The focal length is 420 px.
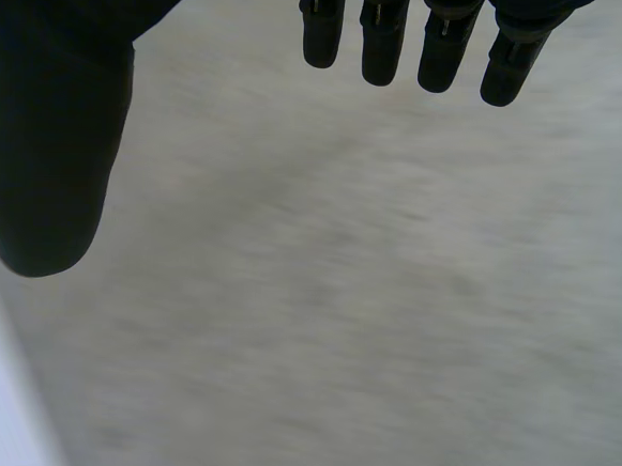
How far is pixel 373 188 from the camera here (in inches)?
25.14

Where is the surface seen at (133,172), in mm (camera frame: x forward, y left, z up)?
(643, 274, 93)

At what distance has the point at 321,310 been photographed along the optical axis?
57.6cm

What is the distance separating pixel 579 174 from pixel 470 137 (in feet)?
0.570

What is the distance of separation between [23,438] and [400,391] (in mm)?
456

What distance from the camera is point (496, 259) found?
1.979 ft

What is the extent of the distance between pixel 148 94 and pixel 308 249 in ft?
1.236

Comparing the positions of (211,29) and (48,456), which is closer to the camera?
(48,456)

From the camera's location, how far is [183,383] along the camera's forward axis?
543 mm

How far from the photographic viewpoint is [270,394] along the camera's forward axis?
1.769 ft

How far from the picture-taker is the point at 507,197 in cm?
63.7

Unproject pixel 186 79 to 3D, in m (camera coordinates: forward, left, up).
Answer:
(0.701, 0.208, 0.257)

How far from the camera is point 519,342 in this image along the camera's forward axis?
56.4cm

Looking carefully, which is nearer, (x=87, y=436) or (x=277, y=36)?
(x=87, y=436)

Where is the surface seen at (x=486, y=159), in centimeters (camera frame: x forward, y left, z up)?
(65.8, -27.2, 11.4)

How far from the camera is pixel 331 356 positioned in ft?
1.824

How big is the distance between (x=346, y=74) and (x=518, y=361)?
510 millimetres

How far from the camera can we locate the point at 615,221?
0.625 m

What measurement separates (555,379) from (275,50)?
654 millimetres

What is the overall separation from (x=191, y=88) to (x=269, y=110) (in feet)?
0.455
